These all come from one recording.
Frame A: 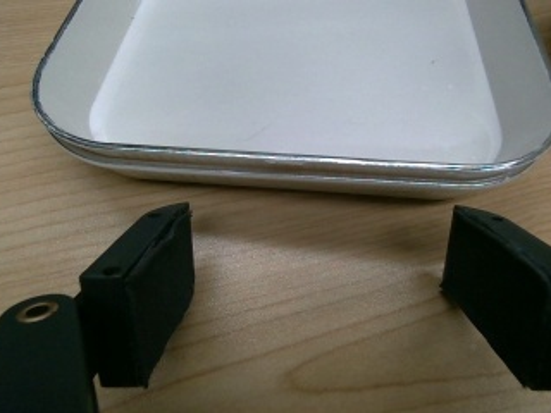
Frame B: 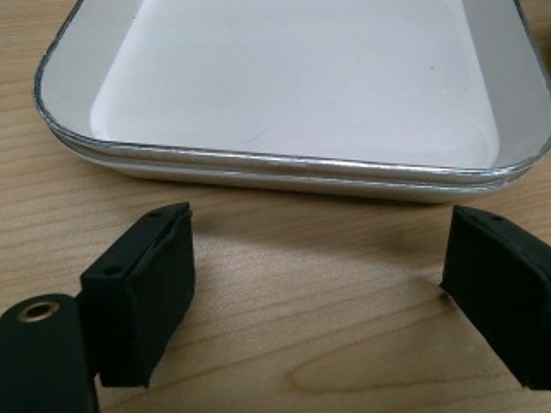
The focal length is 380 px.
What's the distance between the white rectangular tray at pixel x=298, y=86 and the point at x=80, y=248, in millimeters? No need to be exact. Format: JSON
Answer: {"answer_mm": 89}
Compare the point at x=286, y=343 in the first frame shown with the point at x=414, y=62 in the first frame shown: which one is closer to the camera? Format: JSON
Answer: {"answer": "point at x=286, y=343 in the first frame shown"}
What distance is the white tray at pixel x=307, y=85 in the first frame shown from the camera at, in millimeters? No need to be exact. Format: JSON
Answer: {"answer_mm": 134}
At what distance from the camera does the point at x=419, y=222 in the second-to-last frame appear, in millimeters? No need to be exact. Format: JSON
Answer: {"answer_mm": 113}
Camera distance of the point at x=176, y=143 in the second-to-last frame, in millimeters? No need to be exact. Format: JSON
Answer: {"answer_mm": 122}
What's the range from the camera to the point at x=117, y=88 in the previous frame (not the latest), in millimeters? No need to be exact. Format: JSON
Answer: {"answer_mm": 135}
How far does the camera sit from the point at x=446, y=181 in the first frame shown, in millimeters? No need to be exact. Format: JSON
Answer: {"answer_mm": 94}
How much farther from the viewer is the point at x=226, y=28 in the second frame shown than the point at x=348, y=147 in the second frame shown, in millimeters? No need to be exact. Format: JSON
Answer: {"answer_mm": 29}
